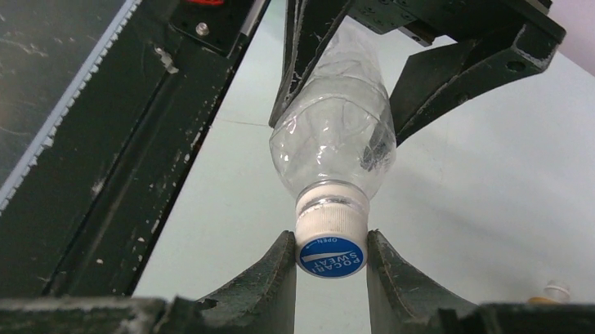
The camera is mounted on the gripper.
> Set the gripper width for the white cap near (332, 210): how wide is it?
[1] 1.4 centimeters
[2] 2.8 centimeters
[2]
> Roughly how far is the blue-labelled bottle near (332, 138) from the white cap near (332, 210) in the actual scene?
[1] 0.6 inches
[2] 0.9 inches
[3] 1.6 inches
[3]
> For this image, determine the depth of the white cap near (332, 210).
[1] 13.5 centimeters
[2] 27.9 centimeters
[1]
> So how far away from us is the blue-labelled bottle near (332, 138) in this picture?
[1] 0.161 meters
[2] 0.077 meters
[1]
